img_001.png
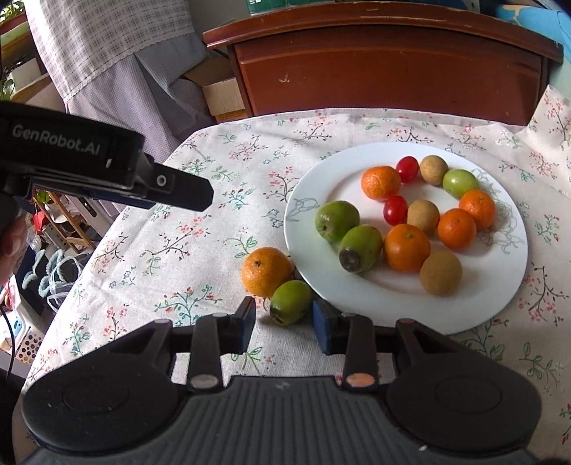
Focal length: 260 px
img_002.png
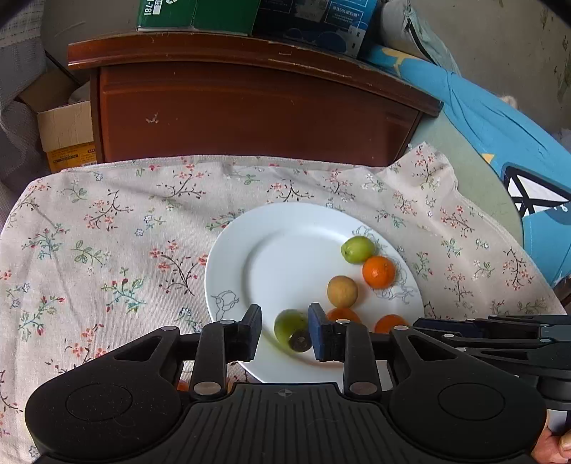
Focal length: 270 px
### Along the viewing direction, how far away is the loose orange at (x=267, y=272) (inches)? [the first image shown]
Approximately 6.6 inches.

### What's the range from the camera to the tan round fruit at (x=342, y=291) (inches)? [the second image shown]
Approximately 8.3 inches.

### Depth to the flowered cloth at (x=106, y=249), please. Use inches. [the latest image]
Approximately 7.9 inches.

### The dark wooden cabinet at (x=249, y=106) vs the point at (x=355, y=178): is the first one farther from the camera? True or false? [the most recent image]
False.

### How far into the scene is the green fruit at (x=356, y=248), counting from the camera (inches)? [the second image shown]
Approximately 9.8 inches.

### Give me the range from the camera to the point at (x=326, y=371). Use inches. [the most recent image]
Approximately 6.9 inches.

